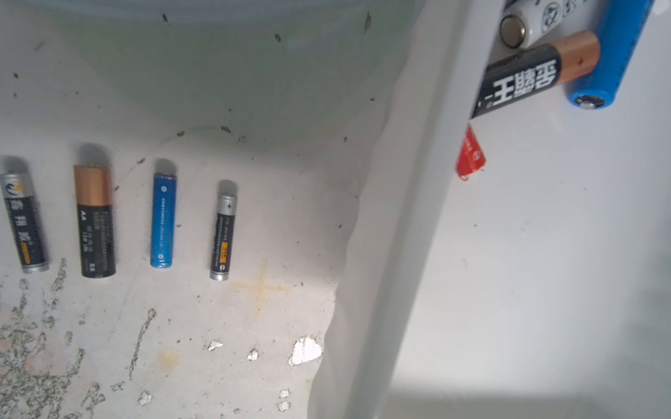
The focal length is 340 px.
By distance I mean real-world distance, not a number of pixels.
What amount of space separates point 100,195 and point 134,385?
10.2 cm

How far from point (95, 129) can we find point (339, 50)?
0.401 ft

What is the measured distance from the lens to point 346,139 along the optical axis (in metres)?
0.190

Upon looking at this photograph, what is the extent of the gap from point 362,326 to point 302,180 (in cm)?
12.4

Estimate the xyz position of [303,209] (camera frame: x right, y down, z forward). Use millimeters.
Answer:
(-18, 1, 189)

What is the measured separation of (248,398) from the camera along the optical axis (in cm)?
19.8

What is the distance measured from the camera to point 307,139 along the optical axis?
18.4cm

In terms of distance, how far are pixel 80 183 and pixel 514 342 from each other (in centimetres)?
23.0

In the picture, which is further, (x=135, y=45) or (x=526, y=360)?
(x=526, y=360)

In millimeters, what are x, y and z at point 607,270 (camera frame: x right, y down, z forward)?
(149, 32, 186)

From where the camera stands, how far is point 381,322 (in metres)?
0.065

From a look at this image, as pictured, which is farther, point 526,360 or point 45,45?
point 526,360

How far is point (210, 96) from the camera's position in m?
0.169

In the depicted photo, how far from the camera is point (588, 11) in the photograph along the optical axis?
0.175 metres

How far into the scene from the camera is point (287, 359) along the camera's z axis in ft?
0.658

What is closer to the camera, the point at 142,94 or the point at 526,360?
the point at 142,94

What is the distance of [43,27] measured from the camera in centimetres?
14.9

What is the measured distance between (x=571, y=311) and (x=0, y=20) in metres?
0.301

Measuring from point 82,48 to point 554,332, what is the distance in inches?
10.60

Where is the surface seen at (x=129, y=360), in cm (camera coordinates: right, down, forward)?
(-11.3, 7.8, 17.7)

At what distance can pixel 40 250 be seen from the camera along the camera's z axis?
15.3 centimetres
